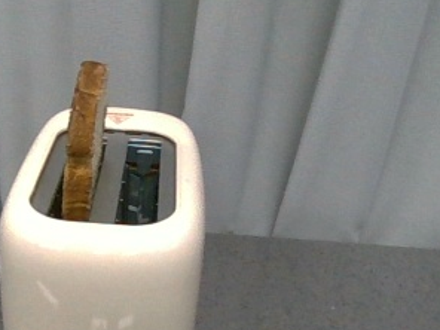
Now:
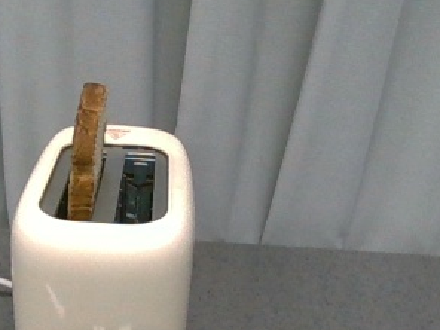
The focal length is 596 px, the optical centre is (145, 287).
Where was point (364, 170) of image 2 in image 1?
[386, 159]
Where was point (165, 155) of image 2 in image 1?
[172, 142]
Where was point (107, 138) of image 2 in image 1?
[108, 123]
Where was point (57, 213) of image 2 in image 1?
[50, 210]
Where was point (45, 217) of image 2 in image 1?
[36, 216]
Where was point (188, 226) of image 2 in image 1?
[197, 225]
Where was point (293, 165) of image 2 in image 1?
[309, 153]
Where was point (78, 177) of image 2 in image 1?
[73, 171]
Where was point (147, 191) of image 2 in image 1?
[152, 181]
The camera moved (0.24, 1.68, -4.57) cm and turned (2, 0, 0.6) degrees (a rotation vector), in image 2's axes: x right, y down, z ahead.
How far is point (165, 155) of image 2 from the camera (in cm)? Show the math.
Same point in image 1: (172, 142)
Lens distortion: small
Corrected for the turn = (172, 142) rotated by (-2, 0, -0.6) degrees = (170, 164)
Disparity in y = 164 - 155 = 9 px, too small to triangulate
Estimated depth ≈ 49.7 cm
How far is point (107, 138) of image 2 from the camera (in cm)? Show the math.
Same point in image 1: (108, 123)
Lens distortion: small
Corrected for the turn = (108, 123) rotated by (-2, 0, -0.6) degrees = (107, 146)
Disparity in y = 146 - 138 = 8 px, too small to triangulate
Estimated depth ≈ 52.1 cm
